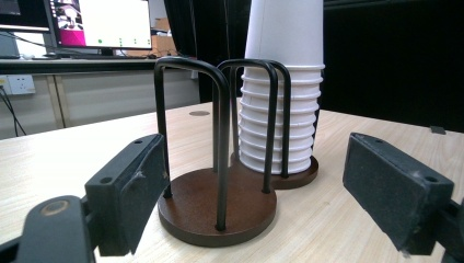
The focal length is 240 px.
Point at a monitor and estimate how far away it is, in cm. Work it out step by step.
Location: (105, 24)
Endpoints: (53, 27), (150, 27)
Span in pixels = 150 - 53 = 97 px
Actual span ≈ 49.0 cm
Depth = focal length × actual span / span in pixels = 240 × 49.0 / 97 = 121.2 cm
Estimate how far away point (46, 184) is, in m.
0.25
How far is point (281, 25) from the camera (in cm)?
21.7
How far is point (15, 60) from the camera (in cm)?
88.2
